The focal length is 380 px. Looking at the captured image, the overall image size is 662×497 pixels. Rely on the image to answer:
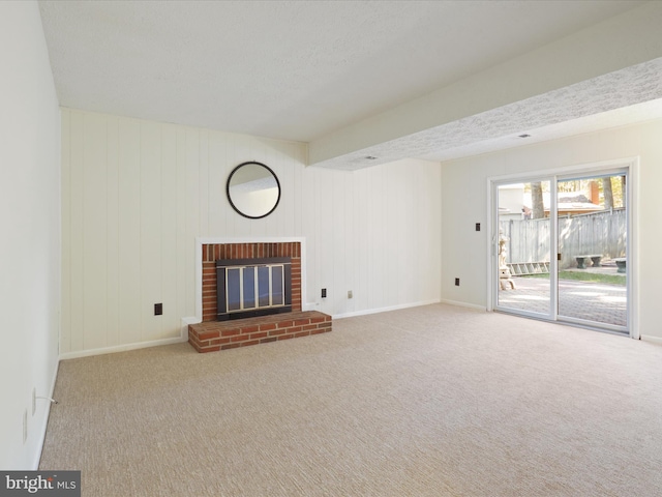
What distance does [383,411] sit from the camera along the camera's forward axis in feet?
8.22

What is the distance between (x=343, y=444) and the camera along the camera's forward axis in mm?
2115

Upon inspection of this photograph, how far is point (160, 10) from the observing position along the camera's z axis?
2.01 meters

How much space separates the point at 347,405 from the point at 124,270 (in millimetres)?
2636

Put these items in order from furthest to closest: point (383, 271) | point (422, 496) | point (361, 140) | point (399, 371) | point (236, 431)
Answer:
1. point (383, 271)
2. point (361, 140)
3. point (399, 371)
4. point (236, 431)
5. point (422, 496)

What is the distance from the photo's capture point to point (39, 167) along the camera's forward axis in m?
2.18

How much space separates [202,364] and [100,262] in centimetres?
145

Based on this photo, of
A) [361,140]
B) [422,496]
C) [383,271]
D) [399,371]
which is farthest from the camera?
[383,271]

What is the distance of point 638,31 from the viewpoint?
2.03 m

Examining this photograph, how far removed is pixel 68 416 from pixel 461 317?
448 cm

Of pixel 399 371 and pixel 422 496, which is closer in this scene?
pixel 422 496

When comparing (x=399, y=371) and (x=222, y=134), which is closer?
(x=399, y=371)

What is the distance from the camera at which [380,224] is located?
5.70m

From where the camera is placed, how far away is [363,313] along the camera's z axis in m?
5.49

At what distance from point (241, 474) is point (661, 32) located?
306 cm

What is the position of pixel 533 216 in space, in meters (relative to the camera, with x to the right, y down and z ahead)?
(2.80, -0.44, 5.27)

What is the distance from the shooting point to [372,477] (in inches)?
71.9

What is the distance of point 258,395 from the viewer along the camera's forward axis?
2758mm

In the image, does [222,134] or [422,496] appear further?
[222,134]

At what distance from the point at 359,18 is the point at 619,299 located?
459 cm

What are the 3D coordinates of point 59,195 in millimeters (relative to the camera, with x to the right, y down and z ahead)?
(-2454, -481, 3439)

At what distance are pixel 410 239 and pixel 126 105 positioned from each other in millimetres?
4213

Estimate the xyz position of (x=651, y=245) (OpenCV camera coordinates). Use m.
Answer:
(3.43, -0.03, 4.08)
